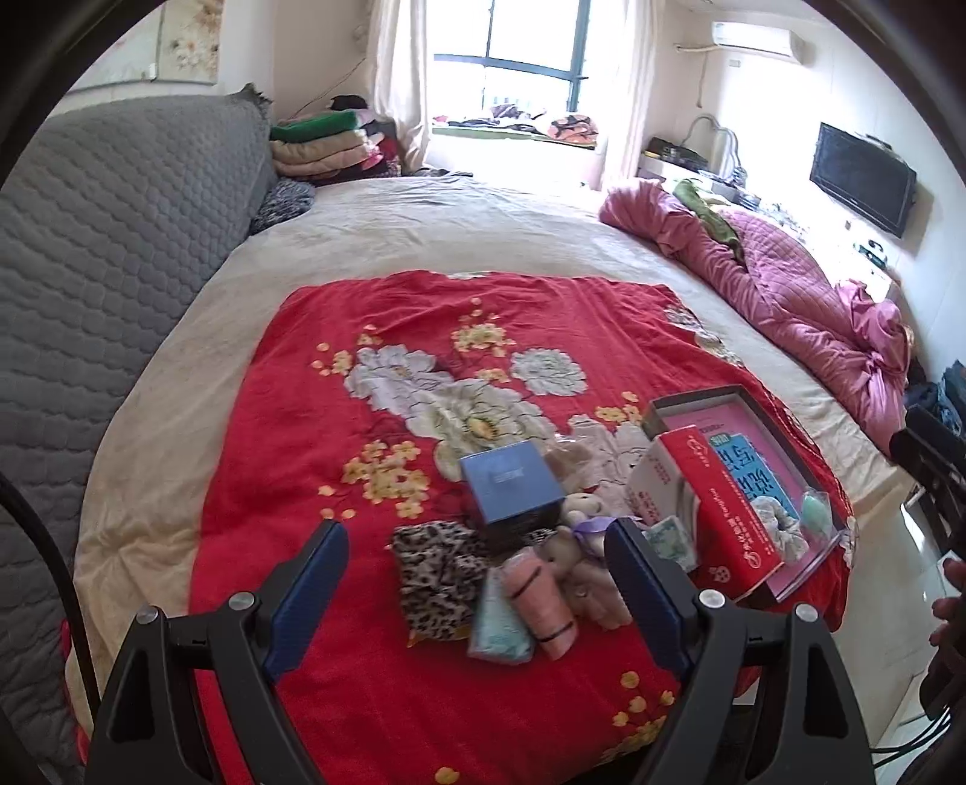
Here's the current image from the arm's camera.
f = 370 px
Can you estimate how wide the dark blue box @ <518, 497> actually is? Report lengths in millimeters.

Approximately 78 millimeters.

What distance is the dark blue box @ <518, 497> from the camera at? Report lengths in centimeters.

Close to 31.1 centimeters.

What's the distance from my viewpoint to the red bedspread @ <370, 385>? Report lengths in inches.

18.8 inches, roughly.

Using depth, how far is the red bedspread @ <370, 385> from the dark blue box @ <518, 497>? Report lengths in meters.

0.268 meters or so.

